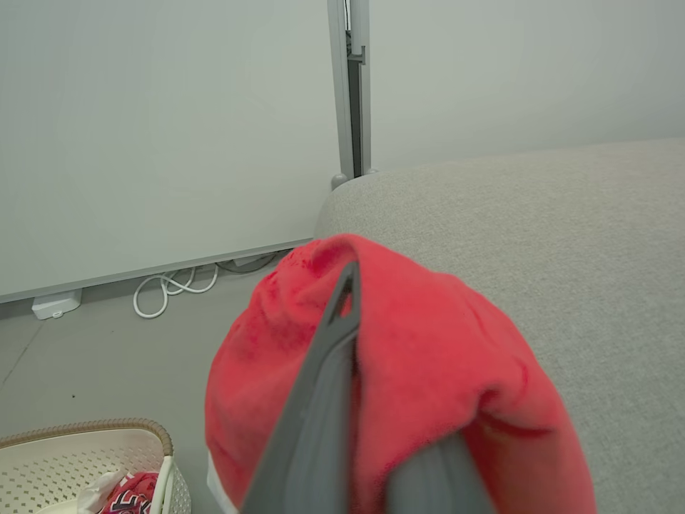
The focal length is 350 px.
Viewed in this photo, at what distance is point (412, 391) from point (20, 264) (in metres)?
1.015

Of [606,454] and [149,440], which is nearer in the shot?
[606,454]

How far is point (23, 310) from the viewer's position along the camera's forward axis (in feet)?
2.909

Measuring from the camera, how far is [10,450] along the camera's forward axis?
440 millimetres

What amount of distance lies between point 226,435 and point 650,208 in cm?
46.0

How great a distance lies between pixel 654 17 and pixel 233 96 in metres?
0.972

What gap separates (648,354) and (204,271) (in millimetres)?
939

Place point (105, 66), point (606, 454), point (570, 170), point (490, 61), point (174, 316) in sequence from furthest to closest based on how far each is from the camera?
point (174, 316) > point (490, 61) > point (105, 66) > point (570, 170) > point (606, 454)

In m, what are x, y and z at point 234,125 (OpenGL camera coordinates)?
(-0.217, 0.264, -0.710)

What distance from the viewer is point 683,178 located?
0.404 m

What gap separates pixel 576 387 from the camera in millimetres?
211

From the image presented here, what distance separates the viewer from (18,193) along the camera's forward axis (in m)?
0.702

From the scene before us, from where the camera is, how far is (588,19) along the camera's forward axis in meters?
0.697

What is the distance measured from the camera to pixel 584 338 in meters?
0.236

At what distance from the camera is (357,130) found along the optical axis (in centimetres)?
77.2

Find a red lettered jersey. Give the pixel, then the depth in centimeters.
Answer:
[130,492], 42.7 centimeters

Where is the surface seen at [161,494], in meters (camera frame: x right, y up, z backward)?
(-0.190, -0.250, -0.371)

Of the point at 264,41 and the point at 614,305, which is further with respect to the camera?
the point at 264,41
